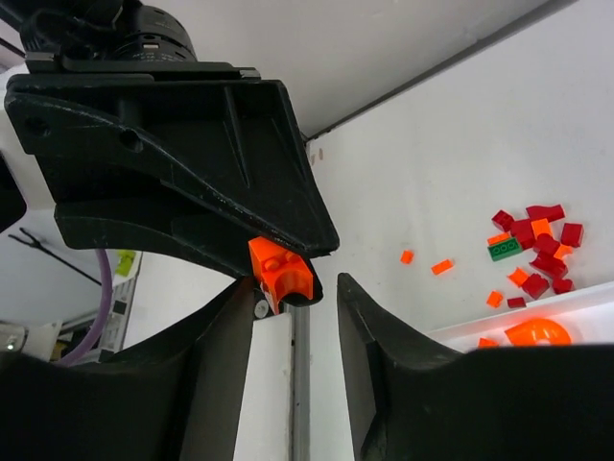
[request] From the tips of the fingers, how far forward along the approach axis is the green brick located at column 502, row 250?
[reply] 17.2 centimeters.
[request] Looking at the image, how far left or right of the fingertips is the green brick located at column 502, row 250?
[reply] Right: 22.0 centimeters.
[request] Robot, how far are your fingertips from the small orange lego located at column 282, row 274?
[reply] 1.9 centimeters.
